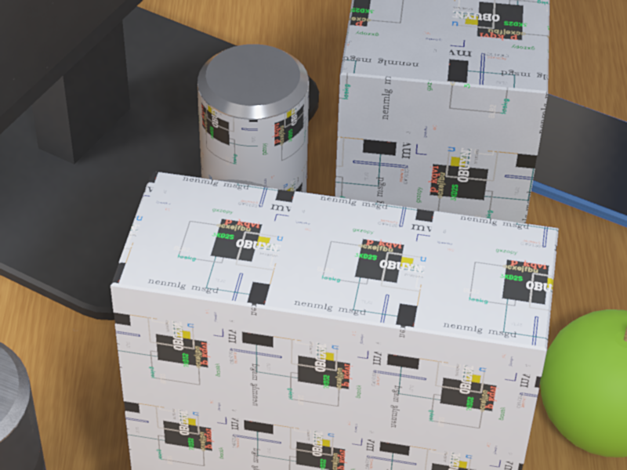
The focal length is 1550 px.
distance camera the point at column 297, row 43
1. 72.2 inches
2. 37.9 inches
2. 37.9 inches

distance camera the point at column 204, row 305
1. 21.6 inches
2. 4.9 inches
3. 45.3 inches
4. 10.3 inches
1. 21.6 inches

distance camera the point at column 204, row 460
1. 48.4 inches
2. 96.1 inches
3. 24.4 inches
3. 24.4 inches

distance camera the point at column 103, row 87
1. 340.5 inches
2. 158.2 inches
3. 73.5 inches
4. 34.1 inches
4. 34.1 inches

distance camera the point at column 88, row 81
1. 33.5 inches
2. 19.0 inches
1. 33.5 inches

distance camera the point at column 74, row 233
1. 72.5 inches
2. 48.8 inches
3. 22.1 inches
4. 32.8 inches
4. 32.8 inches

